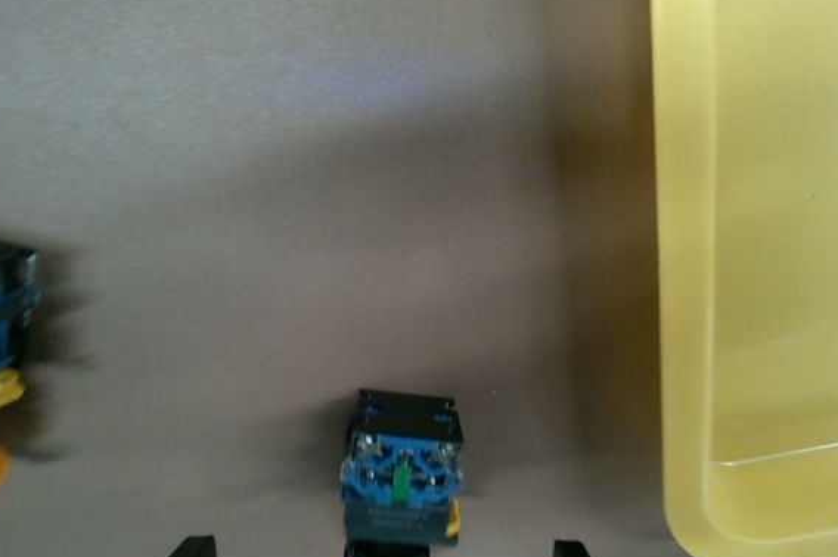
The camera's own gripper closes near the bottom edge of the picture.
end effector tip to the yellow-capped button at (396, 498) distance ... 1.5 centimeters
